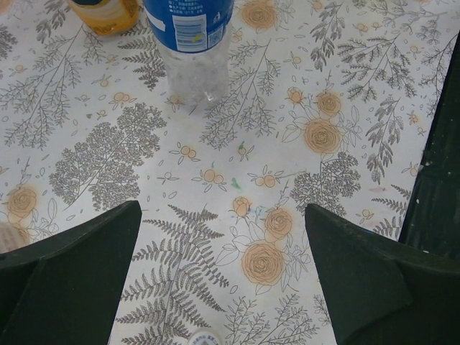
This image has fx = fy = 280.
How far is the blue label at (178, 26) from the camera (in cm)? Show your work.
Real span ~ 5.4 cm
Edges: (151, 26), (226, 26)
Span in the image = 226 - 151 = 75 px
Distance from the camera = focal length * real span / span in the image = 280 * 5.4 / 75 = 20.2 cm
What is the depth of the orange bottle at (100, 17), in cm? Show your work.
Real span ~ 6.0 cm
Edges: (80, 17), (136, 17)
Span in the image = 136 - 80 = 56 px
Distance from the camera = focal length * real span / span in the image = 280 * 6.0 / 56 = 30.0 cm
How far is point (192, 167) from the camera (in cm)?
28.7
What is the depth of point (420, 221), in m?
0.286
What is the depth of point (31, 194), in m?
0.272
